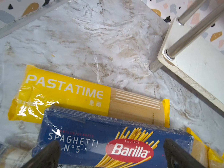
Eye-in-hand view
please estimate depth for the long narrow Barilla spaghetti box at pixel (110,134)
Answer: 16 cm, roughly.
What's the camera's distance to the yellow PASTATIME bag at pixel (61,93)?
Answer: Maybe 18 cm.
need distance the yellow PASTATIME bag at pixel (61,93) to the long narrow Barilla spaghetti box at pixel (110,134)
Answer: 11 cm or so.
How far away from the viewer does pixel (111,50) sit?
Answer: Roughly 29 cm.
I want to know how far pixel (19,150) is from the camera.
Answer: I'd say 15 cm.
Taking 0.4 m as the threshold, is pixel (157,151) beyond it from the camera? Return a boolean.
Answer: false
